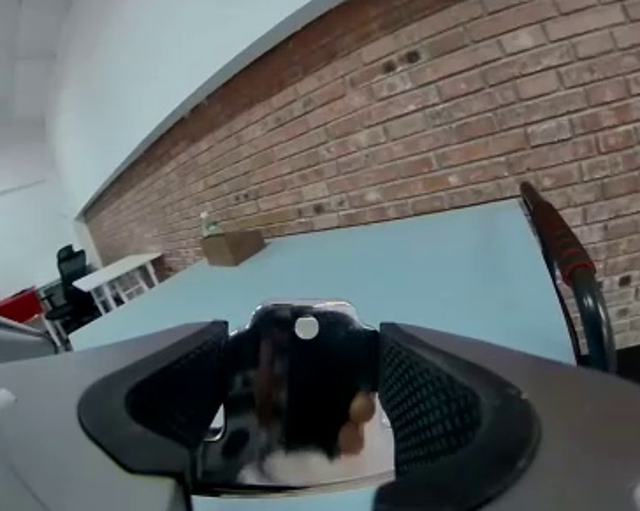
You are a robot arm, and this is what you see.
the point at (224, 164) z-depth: 107.0 centimeters
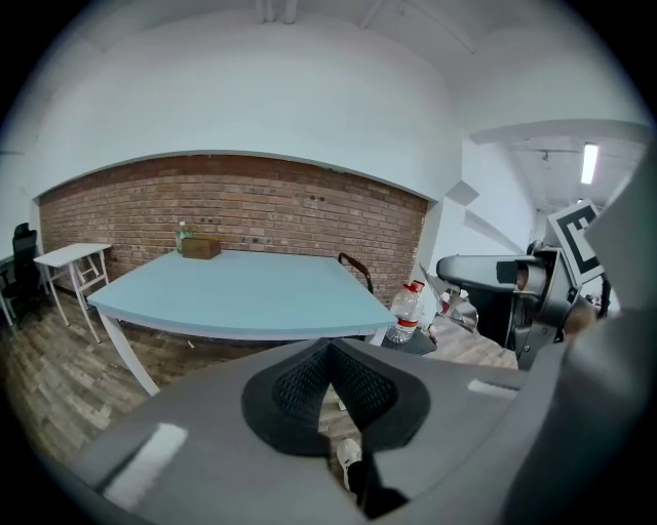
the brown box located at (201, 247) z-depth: 73.7 centimeters
